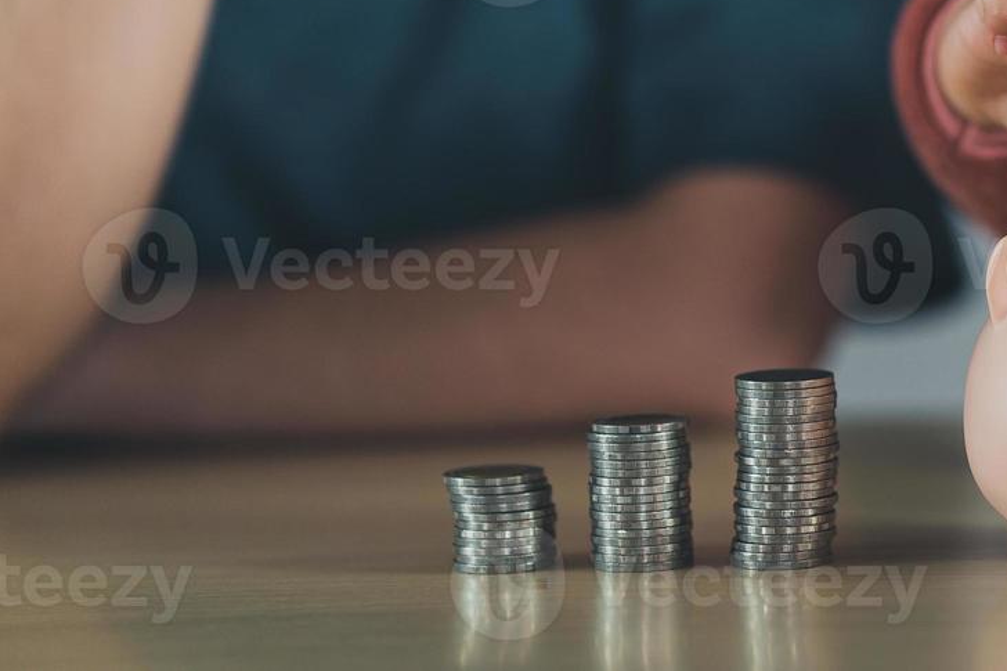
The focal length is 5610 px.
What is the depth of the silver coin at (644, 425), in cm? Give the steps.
Edge pixels: (590, 428), (687, 425)
Actual span ≈ 2.1 cm
Span in pixels = √((687 - 590)² + (428 - 425)²) = 97 px
Distance from the camera = focal length × actual span / span in pixels = 5610 × 2.1 / 97 = 121.5 cm
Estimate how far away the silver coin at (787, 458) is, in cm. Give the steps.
Edge pixels: (735, 458), (838, 455)
Actual span ≈ 2.2 cm
Span in pixels = √((838 - 735)² + (458 - 455)²) = 103 px
Distance from the camera = focal length × actual span / span in pixels = 5610 × 2.2 / 103 = 119.8 cm
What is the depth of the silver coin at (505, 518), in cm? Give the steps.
Edge pixels: (454, 513), (556, 513)
Actual span ≈ 2.2 cm
Span in pixels = 556 - 454 = 102 px
Distance from the camera = focal length × actual span / span in pixels = 5610 × 2.2 / 102 = 121.0 cm
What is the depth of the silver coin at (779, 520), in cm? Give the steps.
Edge pixels: (734, 519), (834, 519)
Actual span ≈ 2.1 cm
Span in pixels = 834 - 734 = 100 px
Distance from the camera = focal length × actual span / span in pixels = 5610 × 2.1 / 100 = 117.8 cm
